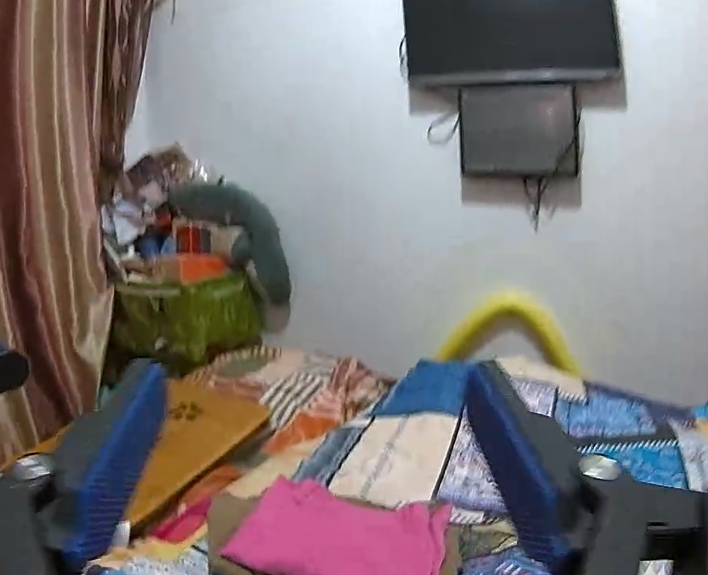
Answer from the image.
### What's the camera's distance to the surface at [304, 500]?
Approximately 61.9 cm.

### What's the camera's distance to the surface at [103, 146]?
Approximately 198.5 cm.

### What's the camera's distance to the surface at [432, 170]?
Approximately 169.2 cm.

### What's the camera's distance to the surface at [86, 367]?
Approximately 171.1 cm.

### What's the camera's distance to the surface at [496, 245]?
Approximately 165.5 cm.

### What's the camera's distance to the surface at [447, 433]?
Approximately 82.9 cm.

